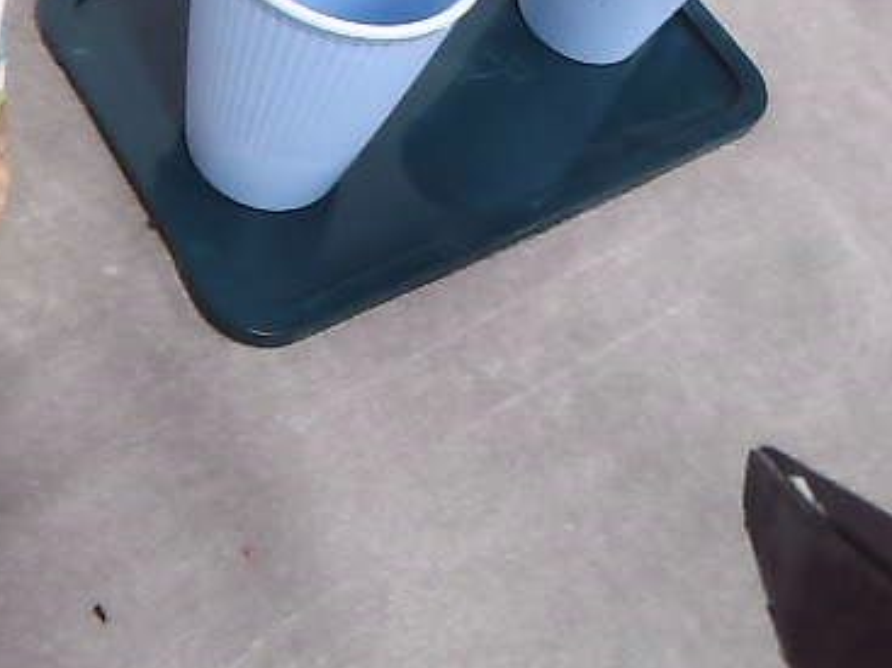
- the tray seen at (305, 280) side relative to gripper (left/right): left
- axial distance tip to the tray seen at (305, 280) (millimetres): 230
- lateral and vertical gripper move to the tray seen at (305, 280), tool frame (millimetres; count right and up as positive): [-22, -75]
